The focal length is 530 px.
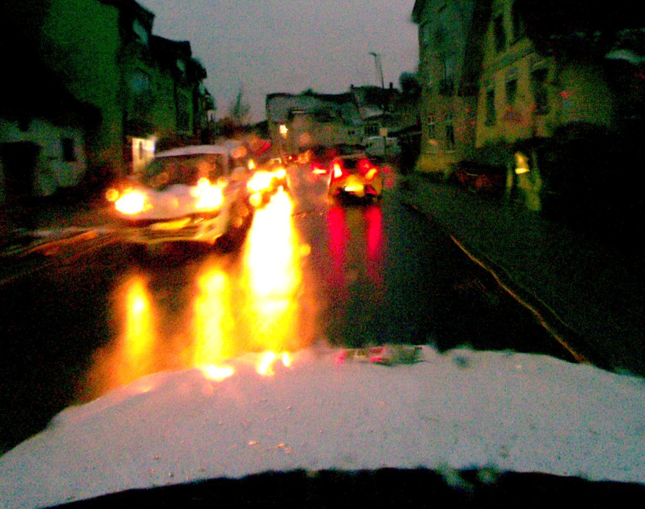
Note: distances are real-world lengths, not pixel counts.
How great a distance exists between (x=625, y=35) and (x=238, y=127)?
1513 inches

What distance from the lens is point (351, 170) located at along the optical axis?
52.0 feet

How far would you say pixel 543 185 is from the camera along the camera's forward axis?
13.3 m

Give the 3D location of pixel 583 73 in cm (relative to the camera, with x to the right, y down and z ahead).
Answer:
(663, -447, 1228)

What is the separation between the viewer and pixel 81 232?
11260mm

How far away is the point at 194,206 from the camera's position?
8.94 m

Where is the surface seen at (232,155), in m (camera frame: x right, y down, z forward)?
(-1.74, -1.92, 10.40)

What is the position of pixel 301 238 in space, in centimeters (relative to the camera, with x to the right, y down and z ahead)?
(-35, -31, 952)

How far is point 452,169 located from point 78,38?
58.6ft

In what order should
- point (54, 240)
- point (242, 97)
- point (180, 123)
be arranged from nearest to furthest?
point (54, 240)
point (180, 123)
point (242, 97)

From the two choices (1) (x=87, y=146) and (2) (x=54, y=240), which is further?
(1) (x=87, y=146)

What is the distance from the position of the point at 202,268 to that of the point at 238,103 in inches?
1614

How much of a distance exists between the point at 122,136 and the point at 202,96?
23227 millimetres

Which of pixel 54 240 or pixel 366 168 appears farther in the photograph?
pixel 366 168

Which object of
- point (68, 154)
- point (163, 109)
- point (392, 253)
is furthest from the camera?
point (163, 109)

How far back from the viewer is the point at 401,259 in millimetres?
7475

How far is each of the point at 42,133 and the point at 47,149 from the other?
687 millimetres

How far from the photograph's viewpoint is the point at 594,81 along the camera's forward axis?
1275cm

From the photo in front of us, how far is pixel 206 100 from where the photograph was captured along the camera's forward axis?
2127 inches

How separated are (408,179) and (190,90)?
22.4 m

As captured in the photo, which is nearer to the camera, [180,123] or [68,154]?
[68,154]

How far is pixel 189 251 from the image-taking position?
29.2 feet

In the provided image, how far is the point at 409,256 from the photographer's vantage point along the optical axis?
305 inches
